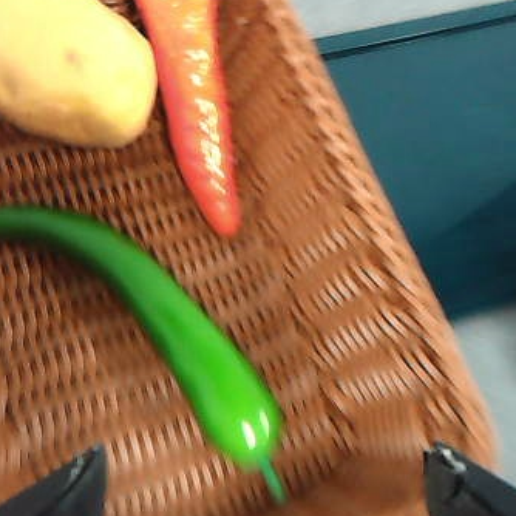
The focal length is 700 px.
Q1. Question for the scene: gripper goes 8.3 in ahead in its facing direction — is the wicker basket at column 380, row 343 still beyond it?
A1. Nope

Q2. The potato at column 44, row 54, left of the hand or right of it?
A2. left

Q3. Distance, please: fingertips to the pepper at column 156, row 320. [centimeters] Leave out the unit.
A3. 15.6

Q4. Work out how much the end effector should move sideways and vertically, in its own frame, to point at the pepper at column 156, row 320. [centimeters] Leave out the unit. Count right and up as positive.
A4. (-4.4, -2.4)

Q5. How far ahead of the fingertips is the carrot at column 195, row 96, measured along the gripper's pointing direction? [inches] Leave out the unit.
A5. 8.0

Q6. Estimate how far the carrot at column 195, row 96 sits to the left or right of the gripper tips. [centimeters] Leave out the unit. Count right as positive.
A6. -3.1

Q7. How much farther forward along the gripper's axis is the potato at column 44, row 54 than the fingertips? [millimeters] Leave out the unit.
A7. 177

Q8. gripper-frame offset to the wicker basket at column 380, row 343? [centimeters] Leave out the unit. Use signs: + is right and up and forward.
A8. (4.6, -3.4, 14.9)

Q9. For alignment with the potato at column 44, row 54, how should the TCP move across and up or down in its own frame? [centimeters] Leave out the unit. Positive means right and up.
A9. (-8.6, 7.5)

